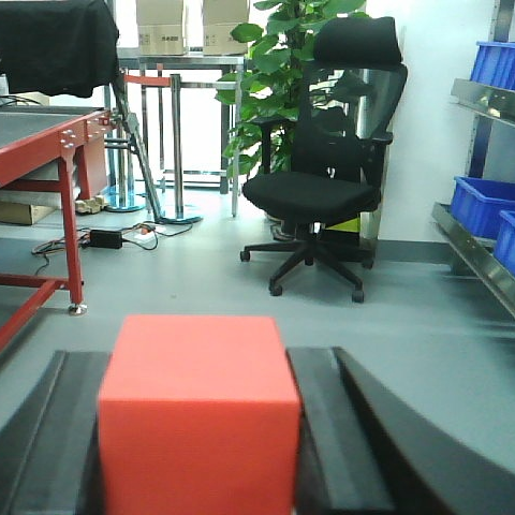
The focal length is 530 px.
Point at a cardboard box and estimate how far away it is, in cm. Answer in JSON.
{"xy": [162, 18], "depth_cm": 304.2}
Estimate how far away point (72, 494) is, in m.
0.07
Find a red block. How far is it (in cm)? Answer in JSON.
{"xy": [200, 397], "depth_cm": 8.4}
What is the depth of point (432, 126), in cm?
255.1
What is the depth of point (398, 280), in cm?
252.5
